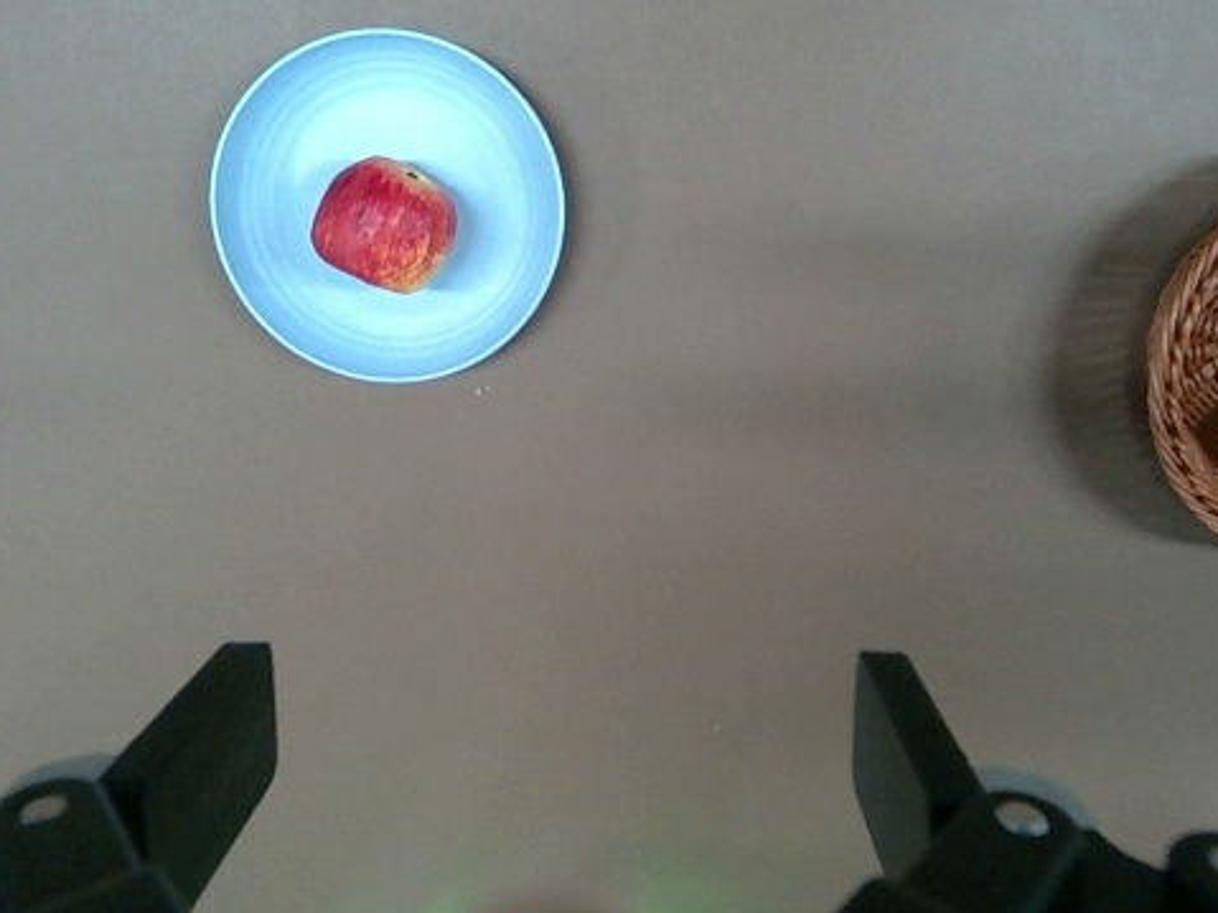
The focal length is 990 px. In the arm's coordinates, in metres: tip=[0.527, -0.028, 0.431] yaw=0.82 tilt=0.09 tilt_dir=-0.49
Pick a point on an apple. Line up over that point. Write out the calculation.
Apple: pixel (385, 222)
Going straight down, the gripper lands at: (594, 312)
Offset right in the image ≈ -0.105 m
Offset up in the image ≈ 0.060 m
Image right, in the arm's axes = (cos(yaw), sin(yaw)) = (cos(0.82), sin(0.82)) = (0.682, 0.731)
Image up, in the arm's axes = (-sin(yaw), cos(yaw)) = (-0.731, 0.682)
Move = offset right · image right + offset up · image up = -0.105 · (0.682, 0.731) + 0.060 · (-0.731, 0.682) = (-0.115, -0.036) m
New position = tip + move = (0.527, -0.028) + (-0.115, -0.036) = (0.412, -0.064) m
Distance to move = √((-0.115)² + (-0.036)²) = 0.121 m
Lined up to begin with (within 0.02 m)? 0.121 ≥ 0.02, so no
